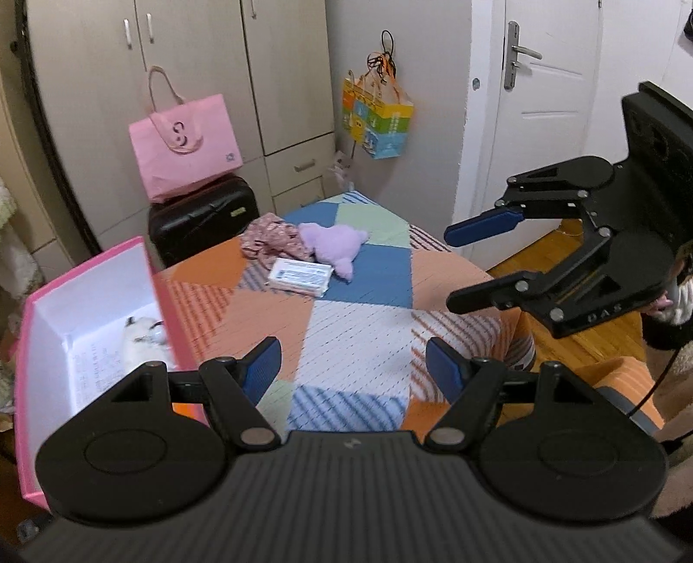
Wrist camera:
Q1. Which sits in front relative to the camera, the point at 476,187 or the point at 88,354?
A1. The point at 88,354 is closest.

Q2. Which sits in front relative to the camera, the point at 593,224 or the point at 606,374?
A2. The point at 593,224 is closest.

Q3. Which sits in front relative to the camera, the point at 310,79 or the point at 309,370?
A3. The point at 309,370 is closest.

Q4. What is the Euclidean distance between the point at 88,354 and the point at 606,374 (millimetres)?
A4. I'd say 1014 millimetres.

